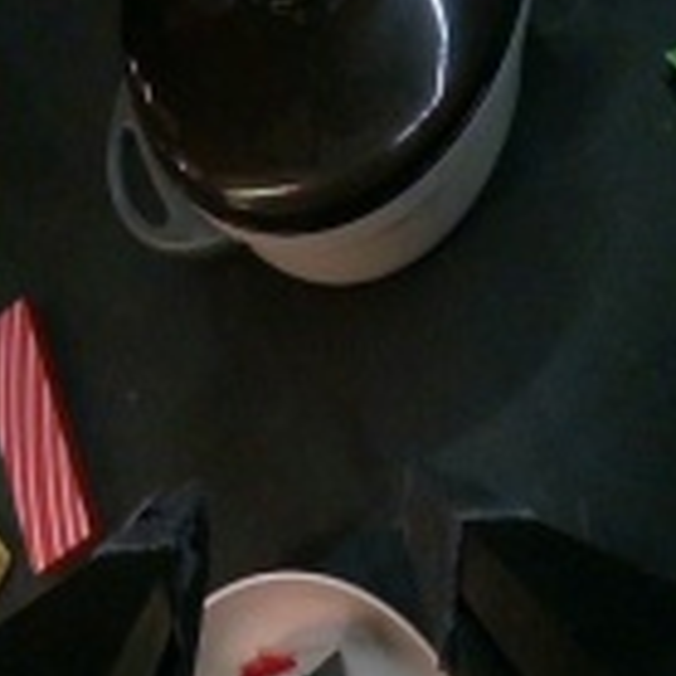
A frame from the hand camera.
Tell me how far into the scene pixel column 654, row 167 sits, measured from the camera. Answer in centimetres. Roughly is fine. Approximately 29cm.
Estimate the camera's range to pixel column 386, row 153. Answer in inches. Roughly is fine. Approximately 9in.
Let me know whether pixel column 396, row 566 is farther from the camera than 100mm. Yes.
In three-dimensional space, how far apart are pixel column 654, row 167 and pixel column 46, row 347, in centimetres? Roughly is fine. Approximately 26cm.
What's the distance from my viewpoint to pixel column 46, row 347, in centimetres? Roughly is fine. Approximately 34cm.
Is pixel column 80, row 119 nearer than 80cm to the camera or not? Yes.
